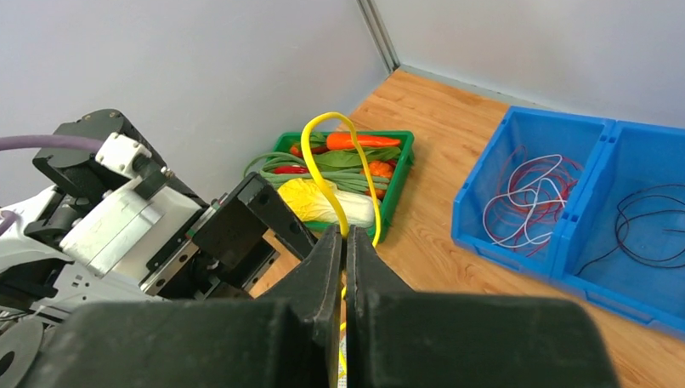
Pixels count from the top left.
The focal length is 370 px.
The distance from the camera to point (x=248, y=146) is 91.0 cm.
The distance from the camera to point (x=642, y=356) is 44.6 cm.
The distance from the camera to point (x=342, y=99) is 100.5 cm.
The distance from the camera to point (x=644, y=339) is 45.4 cm.
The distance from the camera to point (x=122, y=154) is 19.5 cm.
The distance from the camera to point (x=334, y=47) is 91.9 cm.
